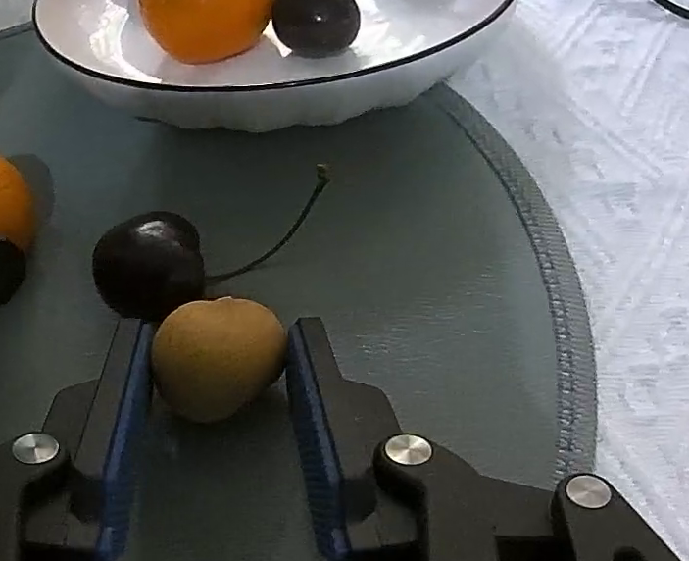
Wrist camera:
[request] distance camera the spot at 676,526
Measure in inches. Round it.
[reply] Along the camera's viewing axis, the spot at 676,526 is 4 in out.
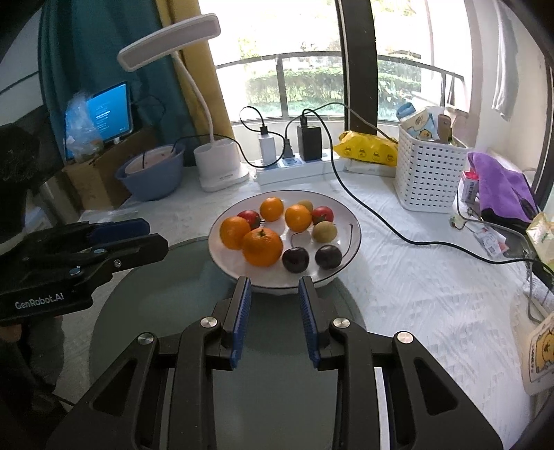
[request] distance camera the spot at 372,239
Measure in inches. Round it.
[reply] Along the camera's viewing axis, the spot at 372,239 is 10 in out.
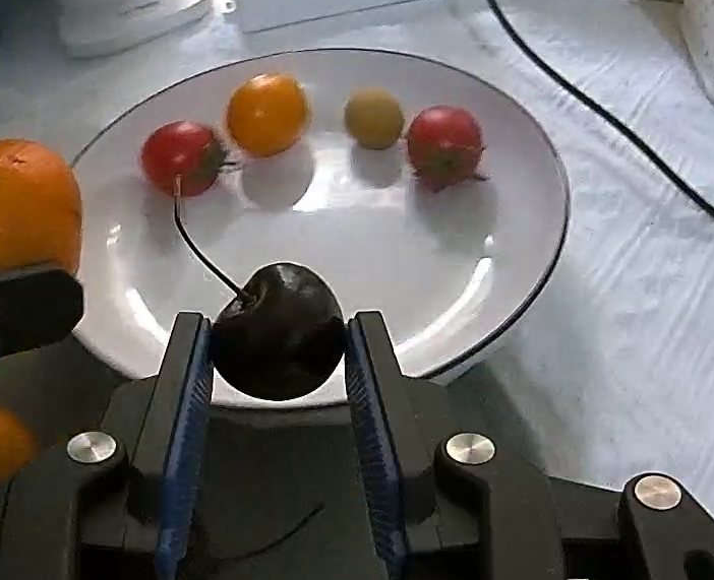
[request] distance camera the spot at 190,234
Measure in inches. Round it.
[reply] Along the camera's viewing axis, the spot at 190,234 is 9 in out.
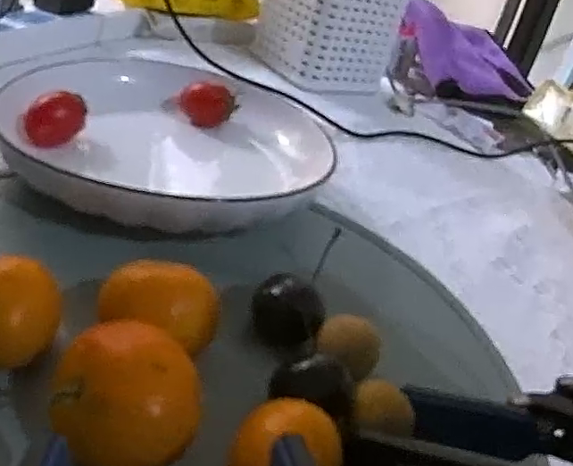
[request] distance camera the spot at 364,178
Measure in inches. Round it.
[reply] Along the camera's viewing axis, the spot at 364,178 is 14 in out.
